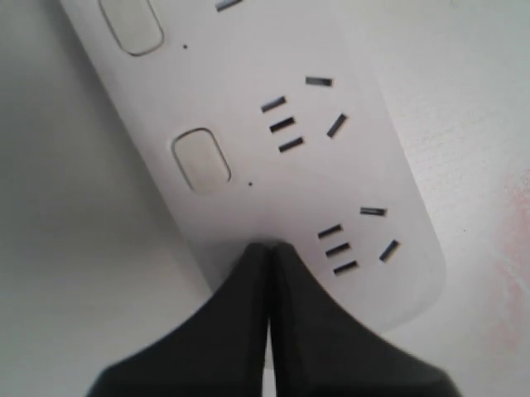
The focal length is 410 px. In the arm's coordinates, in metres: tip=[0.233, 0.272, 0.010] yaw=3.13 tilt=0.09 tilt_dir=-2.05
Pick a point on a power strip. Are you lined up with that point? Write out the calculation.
Power strip: pixel (262, 131)
Spot straight below the gripper: (265, 263)
Gap right in the picture ≈ -0.003 m
Gap up in the picture ≈ 0.047 m
Picture right, in the arm's axes = (cos(yaw), sin(yaw)) = (cos(3.13), sin(3.13)) = (-1.000, 0.012)
Picture up, in the arm's axes = (-sin(yaw), cos(yaw)) = (-0.012, -1.000)
Move = gap right × picture right + gap up × picture up = -0.003 × (-1.000, 0.012) + 0.047 × (-0.012, -1.000) = (0.002, -0.047) m
Target = tip + move = (0.233, 0.272) + (0.002, -0.047) = (0.235, 0.225) m
Length of the move = √(0.002² + (-0.047)²) = 0.047 m
Lined up (within 0.02 m)? 0.047 ≥ 0.02, so no
